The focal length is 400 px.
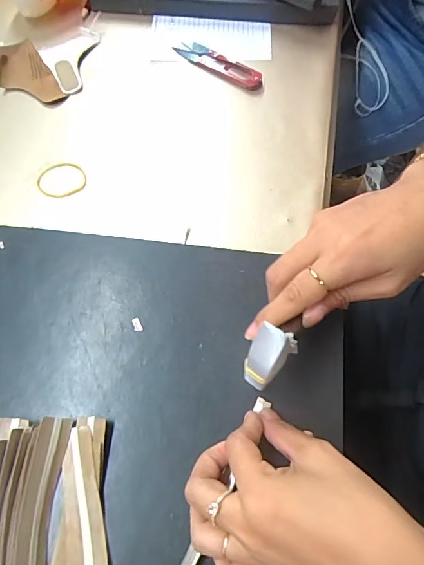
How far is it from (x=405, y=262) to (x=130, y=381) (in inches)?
8.15

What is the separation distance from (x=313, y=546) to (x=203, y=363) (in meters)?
0.140

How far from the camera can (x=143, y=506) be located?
0.880ft

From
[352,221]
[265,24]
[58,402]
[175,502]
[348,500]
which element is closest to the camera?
[348,500]

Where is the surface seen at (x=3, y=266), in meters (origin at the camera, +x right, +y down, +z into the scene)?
(-0.179, -0.014, 0.341)

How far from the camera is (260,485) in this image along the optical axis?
21.0cm

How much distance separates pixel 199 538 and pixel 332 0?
1.744ft

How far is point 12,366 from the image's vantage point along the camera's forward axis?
30.7cm

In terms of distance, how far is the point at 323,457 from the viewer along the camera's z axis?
0.223 meters

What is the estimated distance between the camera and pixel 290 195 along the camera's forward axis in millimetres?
382

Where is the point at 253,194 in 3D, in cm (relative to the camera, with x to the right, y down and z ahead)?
(4.1, -8.7, 38.9)

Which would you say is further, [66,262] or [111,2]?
[111,2]

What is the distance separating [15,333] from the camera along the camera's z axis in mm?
317

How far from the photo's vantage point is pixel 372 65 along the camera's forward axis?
1.895ft

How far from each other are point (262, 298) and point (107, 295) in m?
0.127

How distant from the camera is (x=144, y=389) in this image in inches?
11.70

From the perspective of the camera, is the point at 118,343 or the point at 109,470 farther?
the point at 118,343

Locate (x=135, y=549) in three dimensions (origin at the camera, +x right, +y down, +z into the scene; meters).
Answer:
(-0.050, 0.174, 0.259)

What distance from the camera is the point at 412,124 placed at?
0.587 metres

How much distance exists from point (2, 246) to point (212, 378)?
0.216 m

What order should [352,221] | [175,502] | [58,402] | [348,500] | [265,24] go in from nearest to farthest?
[348,500], [352,221], [175,502], [58,402], [265,24]

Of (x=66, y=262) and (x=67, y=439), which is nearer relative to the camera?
(x=67, y=439)
